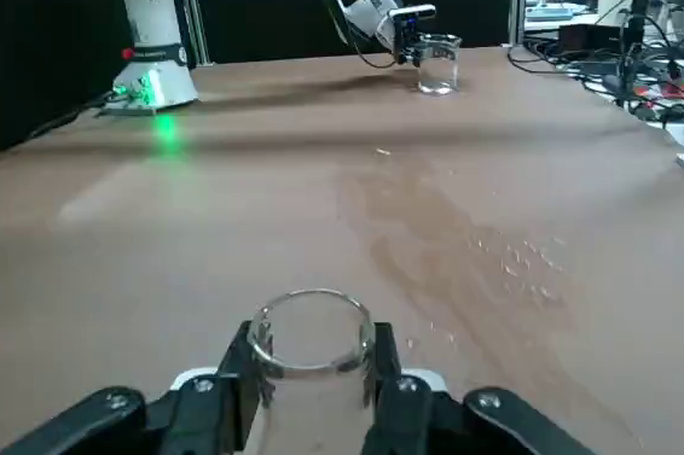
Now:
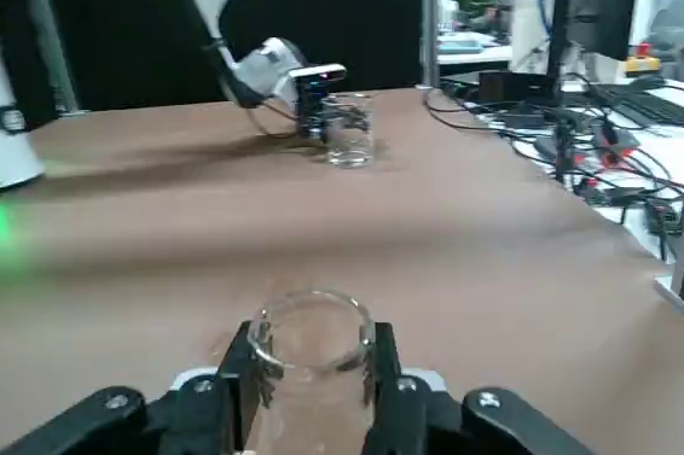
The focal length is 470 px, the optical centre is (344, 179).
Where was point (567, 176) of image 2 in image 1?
[626, 102]
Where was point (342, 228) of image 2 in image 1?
[431, 129]
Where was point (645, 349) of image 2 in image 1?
[651, 188]
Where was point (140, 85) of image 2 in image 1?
[259, 41]
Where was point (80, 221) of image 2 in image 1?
[234, 123]
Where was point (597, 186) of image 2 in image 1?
[652, 108]
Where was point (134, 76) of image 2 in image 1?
[255, 33]
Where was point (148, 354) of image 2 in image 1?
[301, 180]
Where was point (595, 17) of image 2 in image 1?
out of view
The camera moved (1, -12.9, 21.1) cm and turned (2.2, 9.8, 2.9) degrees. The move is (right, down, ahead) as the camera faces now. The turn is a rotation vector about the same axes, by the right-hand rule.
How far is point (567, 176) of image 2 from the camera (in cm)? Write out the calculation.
In image 1: (626, 102)
Lens distortion: small
With the camera's turn undone = (626, 102) rotated by (-2.2, -9.8, -2.9) degrees = (521, 115)
Shift in y = 115 − 176 = -61 px
Pixels from centre = 115 − 179 = -64 px
Depth = (focal length × move down − pixels from centre × move ahead) ÷ shift = (470 × (-12.9) − (-64) × 21.1) ÷ (-61) = (-6063 − (-1350.4)) ÷ (-61) = -4712.6 ÷ (-61) = 77.3 cm
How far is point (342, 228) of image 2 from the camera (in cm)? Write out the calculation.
In image 1: (431, 129)
Lens distortion: small
With the camera's turn undone = (431, 129) rotated by (-2.2, -9.8, -2.9) degrees = (347, 146)
Shift in y = 146 − 228 = -82 px
Pixels from centre = 146 − 179 = -33 px
Depth = (focal length × move down − pixels from centre × move ahead) ÷ shift = (470 × (-12.9) − (-33) × 21.1) ÷ (-82) = (-6063 − (-696.3)) ÷ (-82) = -5366.7 ÷ (-82) = 65.4 cm
